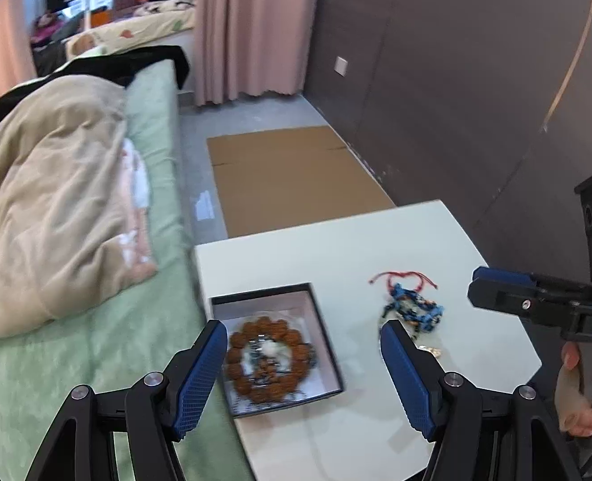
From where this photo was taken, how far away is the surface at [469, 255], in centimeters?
40.3cm
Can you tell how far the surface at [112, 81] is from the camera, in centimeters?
66.9cm
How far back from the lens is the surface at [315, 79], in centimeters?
148.0cm
